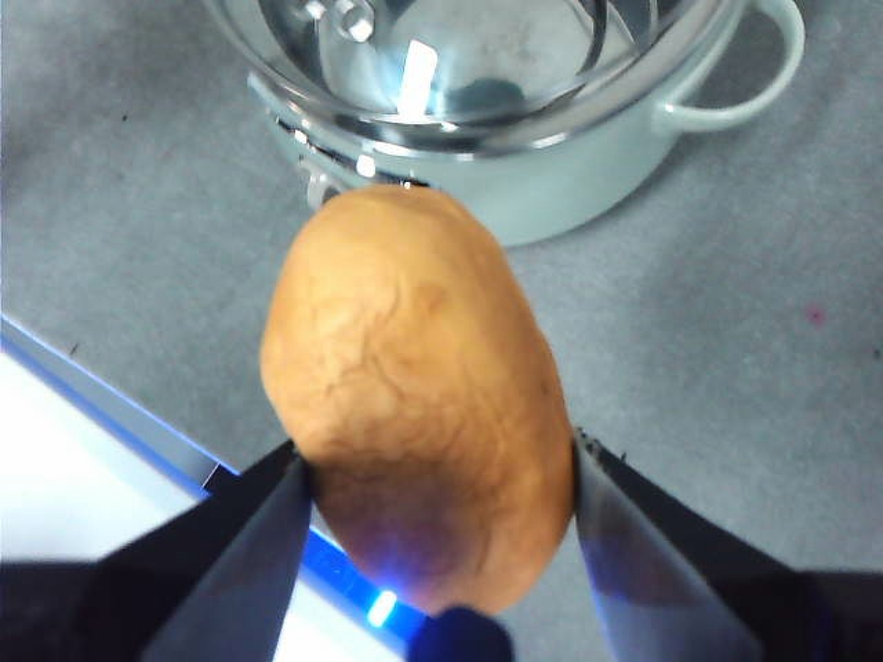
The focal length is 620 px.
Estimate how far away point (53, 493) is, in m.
0.40
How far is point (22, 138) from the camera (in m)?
0.43
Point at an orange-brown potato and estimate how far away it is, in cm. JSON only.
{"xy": [409, 373], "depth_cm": 10.2}
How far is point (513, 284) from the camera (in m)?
0.12
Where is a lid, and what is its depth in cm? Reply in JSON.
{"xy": [464, 68], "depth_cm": 36.2}
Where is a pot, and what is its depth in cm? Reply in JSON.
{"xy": [541, 138], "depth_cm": 24.7}
